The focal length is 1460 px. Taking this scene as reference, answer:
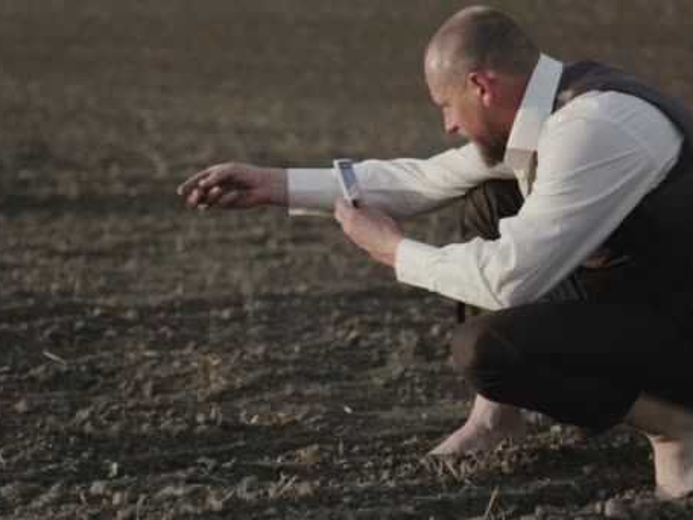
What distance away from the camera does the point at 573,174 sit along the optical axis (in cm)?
376

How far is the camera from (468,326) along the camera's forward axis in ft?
13.5

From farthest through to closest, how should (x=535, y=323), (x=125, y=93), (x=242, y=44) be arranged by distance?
(x=242, y=44) → (x=125, y=93) → (x=535, y=323)

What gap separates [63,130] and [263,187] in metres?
6.92

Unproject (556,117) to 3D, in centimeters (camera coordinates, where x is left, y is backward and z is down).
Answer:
(-55, -383, -37)

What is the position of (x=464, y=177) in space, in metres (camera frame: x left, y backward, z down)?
(-0.37, -4.57, -0.26)

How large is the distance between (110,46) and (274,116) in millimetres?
4307

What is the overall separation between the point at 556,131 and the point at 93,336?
2890 millimetres

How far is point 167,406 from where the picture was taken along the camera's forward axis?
17.1 ft

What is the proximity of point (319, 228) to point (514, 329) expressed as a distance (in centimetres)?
449

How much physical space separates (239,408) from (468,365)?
1380 mm

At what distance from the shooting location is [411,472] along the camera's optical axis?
4.47 metres

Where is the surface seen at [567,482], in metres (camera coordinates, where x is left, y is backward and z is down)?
(-0.66, -4.35, 0.66)

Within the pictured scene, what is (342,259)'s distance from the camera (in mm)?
7692

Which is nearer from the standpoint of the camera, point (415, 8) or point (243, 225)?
point (243, 225)

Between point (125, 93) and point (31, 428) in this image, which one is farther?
point (125, 93)

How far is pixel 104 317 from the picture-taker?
20.9 feet

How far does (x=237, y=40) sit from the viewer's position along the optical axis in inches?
641

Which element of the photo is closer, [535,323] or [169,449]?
[535,323]

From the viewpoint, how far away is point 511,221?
3851mm

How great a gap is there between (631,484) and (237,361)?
1830mm

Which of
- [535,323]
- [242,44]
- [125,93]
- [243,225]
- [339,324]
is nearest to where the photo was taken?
[535,323]

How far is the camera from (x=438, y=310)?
6.61m
